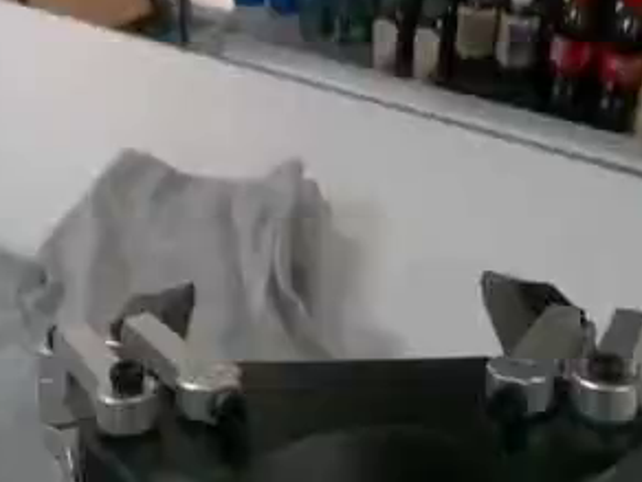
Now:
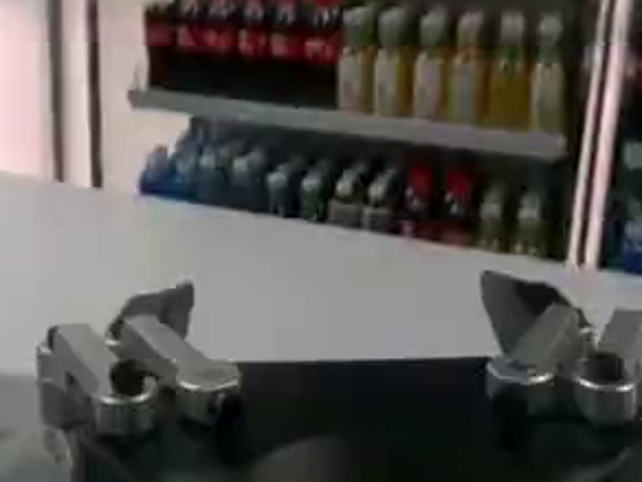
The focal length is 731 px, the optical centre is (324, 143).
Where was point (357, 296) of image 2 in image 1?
[425, 303]
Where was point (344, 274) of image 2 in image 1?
[412, 236]
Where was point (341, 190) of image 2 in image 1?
out of view
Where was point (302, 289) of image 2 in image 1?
[323, 274]
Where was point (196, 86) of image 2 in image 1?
out of view
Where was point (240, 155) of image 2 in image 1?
out of view
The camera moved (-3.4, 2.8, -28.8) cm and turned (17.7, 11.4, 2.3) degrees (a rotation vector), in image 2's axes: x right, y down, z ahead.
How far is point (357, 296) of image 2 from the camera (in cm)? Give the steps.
In image 1: (425, 303)
Lens distortion: small
Corrected for the turn = (425, 303) rotated by (-17.7, -11.4, -2.3) degrees = (293, 562)
Disparity in y = 562 - 296 = 266 px
Pixels from centre = 562 - 143 = 419 px
Depth = (focal length * move down - pixels from centre * move ahead) / disparity = (731 * 2.8 - 419 * (-28.8)) / 266 = (2046.8 - (-12067.2)) / 266 = 14114 / 266 = 53.1 cm
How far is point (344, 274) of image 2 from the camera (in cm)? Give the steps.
In image 1: (412, 236)
Lens distortion: small
Corrected for the turn = (412, 236) rotated by (-17.7, -11.4, -2.3) degrees = (275, 482)
Disparity in y = 482 - 274 = 208 px
Pixels from centre = 482 - 143 = 339 px
Depth = (focal length * move down - pixels from centre * move ahead) / disparity = (731 * 2.8 - 339 * (-28.8)) / 208 = (2046.8 - (-9763.2)) / 208 = 11810 / 208 = 56.8 cm
